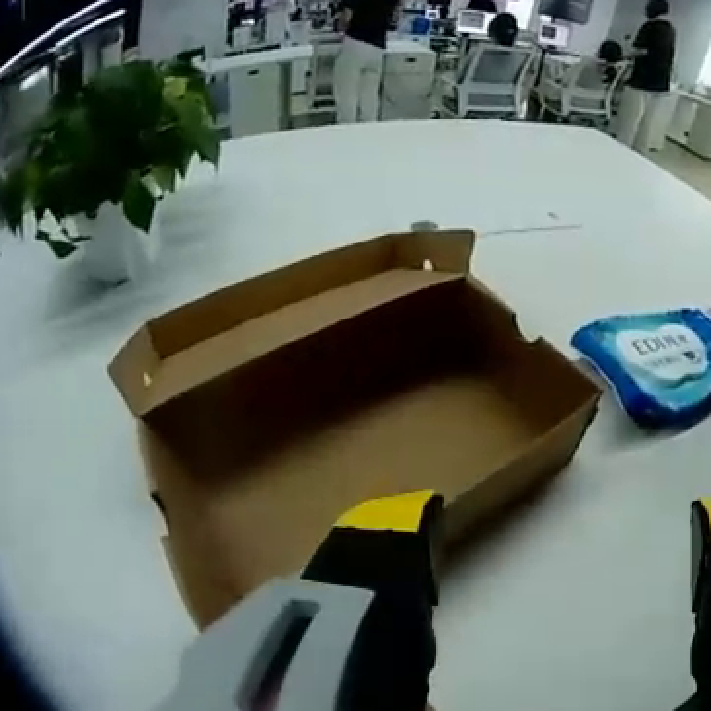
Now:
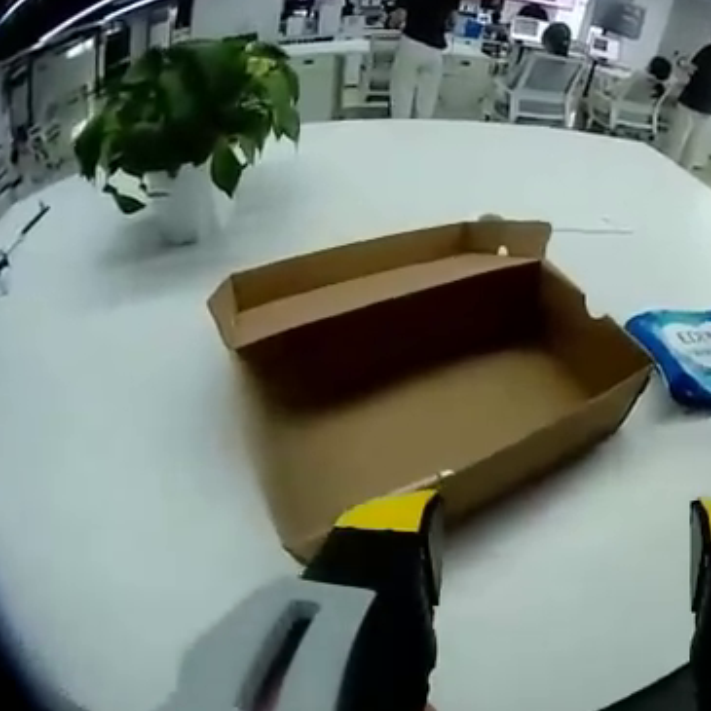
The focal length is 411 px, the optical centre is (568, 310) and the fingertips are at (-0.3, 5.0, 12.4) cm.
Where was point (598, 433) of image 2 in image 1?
[548, 470]
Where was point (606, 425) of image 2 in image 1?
[556, 460]
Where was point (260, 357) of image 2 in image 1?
[169, 421]
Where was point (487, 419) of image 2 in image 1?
[420, 466]
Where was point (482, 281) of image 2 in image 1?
[401, 305]
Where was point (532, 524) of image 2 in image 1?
[487, 576]
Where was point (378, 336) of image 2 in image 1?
[293, 382]
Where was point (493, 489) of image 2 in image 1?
[443, 542]
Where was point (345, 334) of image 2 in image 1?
[263, 380]
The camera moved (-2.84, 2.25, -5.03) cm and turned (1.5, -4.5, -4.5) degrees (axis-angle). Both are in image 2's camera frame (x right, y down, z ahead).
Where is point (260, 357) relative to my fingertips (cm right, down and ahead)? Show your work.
In image 1: (169, 421)
Lens distortion: too large to triangulate
Depth ≈ 23.8 cm
Right of the camera ≈ -22.7 cm
Down from the camera ≈ 3.4 cm
Offset = (right, down, depth) - fingertips = (-22.7, 3.4, 23.8) - (-0.3, 5.0, 12.4) = (-22.4, -1.6, 11.4) cm
Between the fingers? no
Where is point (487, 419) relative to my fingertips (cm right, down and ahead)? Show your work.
In image 1: (420, 466)
Lens distortion: too large to triangulate
Depth ≈ 34.1 cm
Right of the camera ≈ -7.0 cm
Down from the camera ≈ 9.4 cm
Offset = (right, down, depth) - fingertips = (-7.0, 9.4, 34.1) - (-0.3, 5.0, 12.4) = (-6.7, 4.4, 21.7) cm
Between the fingers? no
